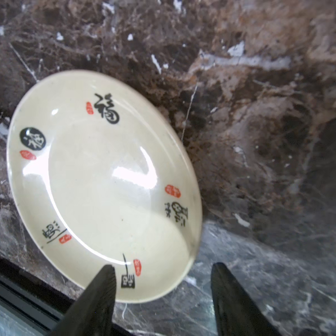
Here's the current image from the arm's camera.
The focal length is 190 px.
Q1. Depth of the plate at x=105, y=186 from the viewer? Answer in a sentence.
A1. The estimated depth of the plate at x=105, y=186 from the camera is 134 millimetres.

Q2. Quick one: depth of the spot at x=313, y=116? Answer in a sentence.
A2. Measured from the camera, the spot at x=313, y=116 is 89 millimetres away.

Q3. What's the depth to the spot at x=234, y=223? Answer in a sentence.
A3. Along the camera's viewing axis, the spot at x=234, y=223 is 115 millimetres out.

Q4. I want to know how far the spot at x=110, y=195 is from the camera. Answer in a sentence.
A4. The distance between the lens and the spot at x=110, y=195 is 135 millimetres.

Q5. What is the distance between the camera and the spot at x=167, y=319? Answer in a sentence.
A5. From the lens, the spot at x=167, y=319 is about 157 millimetres away.

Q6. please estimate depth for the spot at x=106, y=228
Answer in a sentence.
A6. From the viewpoint of this photo, the spot at x=106, y=228 is 143 millimetres away.

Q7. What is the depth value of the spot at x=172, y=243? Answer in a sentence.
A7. Relative to the camera, the spot at x=172, y=243 sits at a depth of 121 millimetres.

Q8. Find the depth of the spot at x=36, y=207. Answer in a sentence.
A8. The range from the camera to the spot at x=36, y=207 is 147 millimetres.

